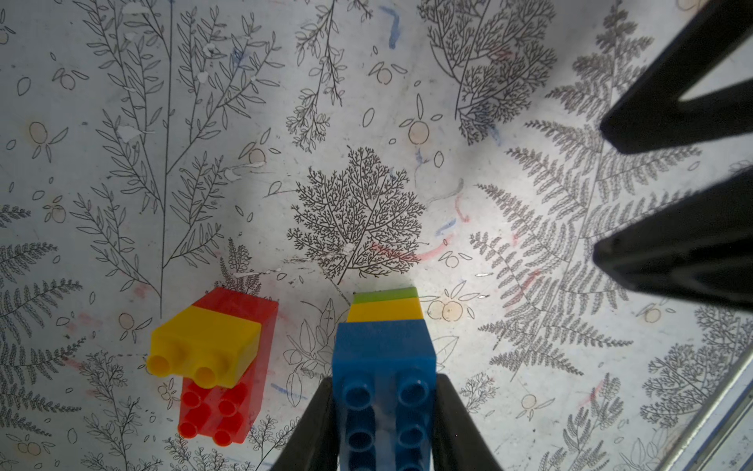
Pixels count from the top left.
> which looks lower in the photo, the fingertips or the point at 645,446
The point at 645,446.
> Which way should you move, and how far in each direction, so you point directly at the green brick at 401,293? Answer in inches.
0.4 inches right, 0.3 inches up.
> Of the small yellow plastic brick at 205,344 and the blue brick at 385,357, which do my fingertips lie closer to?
The blue brick.
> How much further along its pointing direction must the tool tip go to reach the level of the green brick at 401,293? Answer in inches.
1.5 inches.
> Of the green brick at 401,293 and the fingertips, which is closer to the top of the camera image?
The green brick at 401,293.
